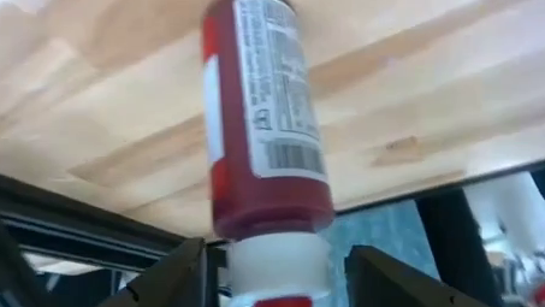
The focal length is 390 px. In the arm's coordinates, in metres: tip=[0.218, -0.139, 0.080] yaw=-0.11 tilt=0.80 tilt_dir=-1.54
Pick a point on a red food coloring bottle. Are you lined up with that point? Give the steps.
Red food coloring bottle: at (265, 113)
Going straight down, the gripper lands at: (281, 257)
Offset right in the image: about 0.001 m
Offset up in the image: about 0.020 m
Image right, in the arm's axes = (cos(yaw), sin(yaw)) = (cos(-0.11), sin(-0.11)) = (0.994, -0.110)
Image up, in the arm's axes = (-sin(yaw), cos(yaw)) = (0.110, 0.994)
Move = offset right * image right + offset up * image up = 0.001 * (0.994, -0.110) + 0.020 * (0.110, 0.994) = (0.003, 0.020) m
Goal = tip + move = (0.218, -0.139) + (0.003, 0.020) = (0.221, -0.119) m
Distance to move = sqrt(0.003^2 + 0.020^2) = 0.02022 m
Lined up (within 0.02 m)? 0.02022 >= 0.02, so no
